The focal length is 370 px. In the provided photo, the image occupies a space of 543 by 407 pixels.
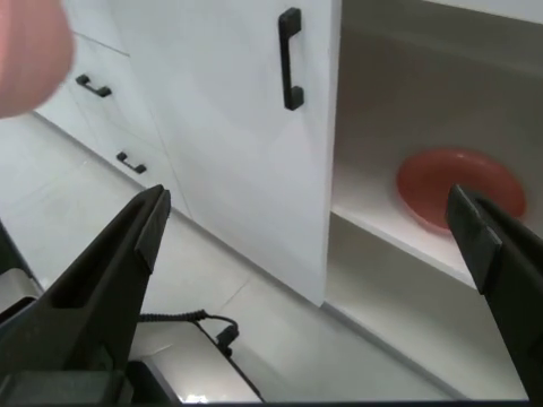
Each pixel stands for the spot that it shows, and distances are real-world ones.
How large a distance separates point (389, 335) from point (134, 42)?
0.639 meters

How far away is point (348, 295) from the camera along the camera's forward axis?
0.708m

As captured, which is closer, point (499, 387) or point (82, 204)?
point (499, 387)

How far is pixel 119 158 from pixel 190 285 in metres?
0.380

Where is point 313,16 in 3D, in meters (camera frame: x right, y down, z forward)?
(0.036, -0.160, 0.313)

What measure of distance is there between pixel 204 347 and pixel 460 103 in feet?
1.919

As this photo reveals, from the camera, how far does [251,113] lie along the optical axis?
1.529 ft

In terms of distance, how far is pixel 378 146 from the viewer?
0.566 meters

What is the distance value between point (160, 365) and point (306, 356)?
314 millimetres

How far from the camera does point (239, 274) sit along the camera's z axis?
0.907 meters

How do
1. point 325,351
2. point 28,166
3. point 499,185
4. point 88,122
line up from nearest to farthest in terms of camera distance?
point 499,185 → point 325,351 → point 88,122 → point 28,166

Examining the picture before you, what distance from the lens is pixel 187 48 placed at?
46.9cm

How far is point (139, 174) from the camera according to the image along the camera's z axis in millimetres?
1028

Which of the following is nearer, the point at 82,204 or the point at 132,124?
the point at 132,124

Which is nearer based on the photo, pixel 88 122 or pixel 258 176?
pixel 258 176

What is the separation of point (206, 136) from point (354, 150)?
235 mm

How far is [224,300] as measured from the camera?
2.862 feet

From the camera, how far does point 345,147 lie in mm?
574

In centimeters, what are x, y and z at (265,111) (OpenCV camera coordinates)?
(-0.7, -11.1, 44.5)

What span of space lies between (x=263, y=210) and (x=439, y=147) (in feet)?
0.971

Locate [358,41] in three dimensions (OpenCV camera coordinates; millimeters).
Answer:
(175, -327, 735)

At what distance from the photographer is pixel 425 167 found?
50.9cm

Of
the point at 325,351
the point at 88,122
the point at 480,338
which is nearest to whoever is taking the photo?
the point at 480,338
